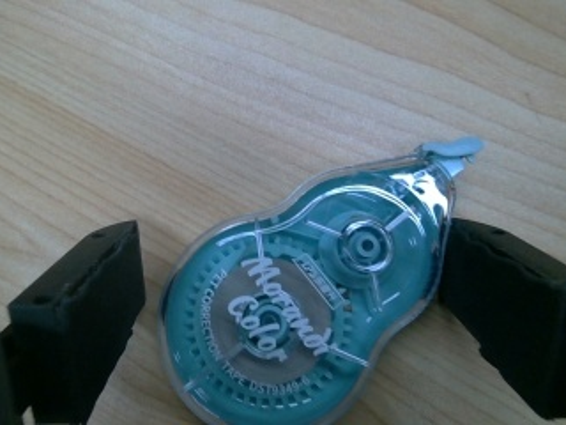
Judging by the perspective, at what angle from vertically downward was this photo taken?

11°

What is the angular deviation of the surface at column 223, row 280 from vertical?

84°

